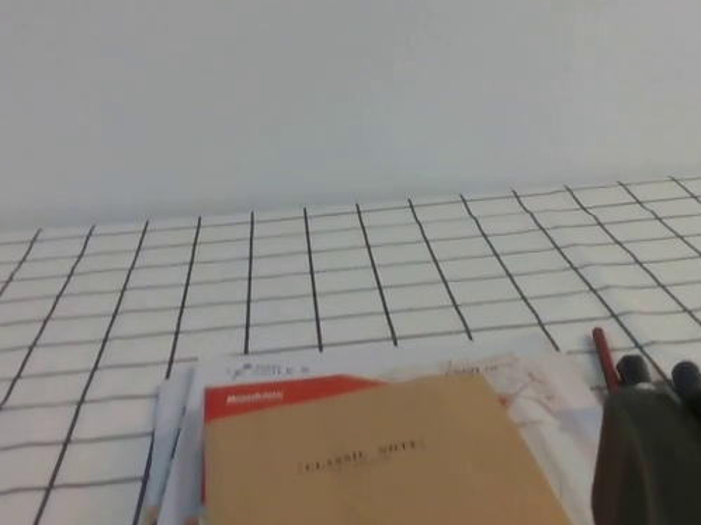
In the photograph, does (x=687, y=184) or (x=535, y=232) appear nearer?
(x=535, y=232)

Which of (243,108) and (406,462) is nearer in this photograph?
(406,462)

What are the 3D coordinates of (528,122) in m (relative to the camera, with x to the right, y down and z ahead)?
(0.158, -0.124, 0.759)

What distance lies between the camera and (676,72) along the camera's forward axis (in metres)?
0.745

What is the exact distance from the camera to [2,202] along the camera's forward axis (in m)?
0.771

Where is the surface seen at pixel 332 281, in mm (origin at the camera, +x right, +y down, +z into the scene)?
(-14, 14, 637)

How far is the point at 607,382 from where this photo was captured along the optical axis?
47.8 cm

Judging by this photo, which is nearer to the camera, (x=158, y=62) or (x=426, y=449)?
(x=426, y=449)

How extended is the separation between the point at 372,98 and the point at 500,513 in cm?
47.1

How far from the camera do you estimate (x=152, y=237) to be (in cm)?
74.3

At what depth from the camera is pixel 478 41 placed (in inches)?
28.33

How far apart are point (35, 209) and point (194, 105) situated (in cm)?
18.0

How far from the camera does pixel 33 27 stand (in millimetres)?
694

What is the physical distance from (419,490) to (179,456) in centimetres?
13.9

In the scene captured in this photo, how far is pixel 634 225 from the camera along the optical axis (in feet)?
2.276

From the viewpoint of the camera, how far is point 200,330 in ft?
1.895

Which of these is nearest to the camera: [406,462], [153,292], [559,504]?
[559,504]

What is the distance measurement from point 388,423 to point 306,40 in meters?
0.411

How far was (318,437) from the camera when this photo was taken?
0.394m

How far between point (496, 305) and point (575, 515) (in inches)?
9.60

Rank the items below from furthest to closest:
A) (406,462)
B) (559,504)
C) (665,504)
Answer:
(406,462), (559,504), (665,504)

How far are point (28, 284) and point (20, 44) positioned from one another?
0.199m

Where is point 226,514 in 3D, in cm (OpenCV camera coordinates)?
(-5.1, 10.5, 35.2)
